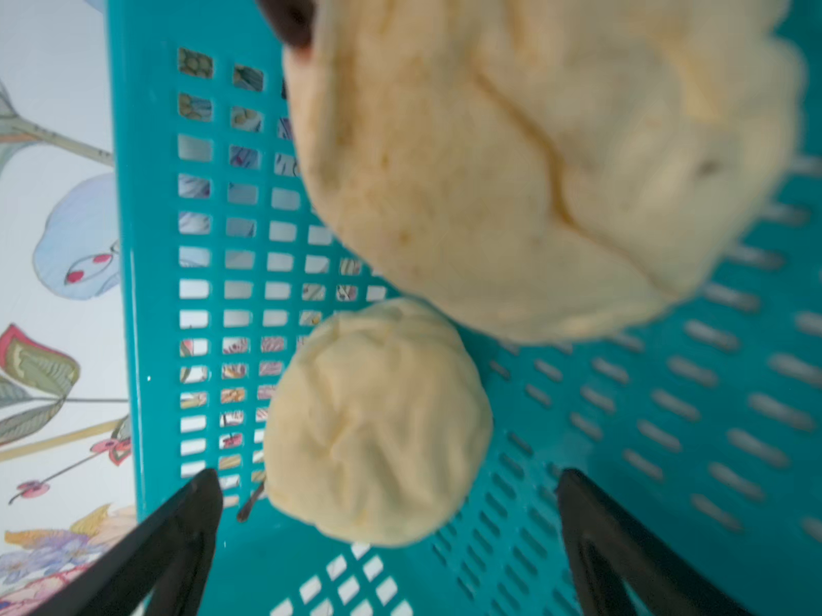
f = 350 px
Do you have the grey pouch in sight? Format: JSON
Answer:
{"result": false}
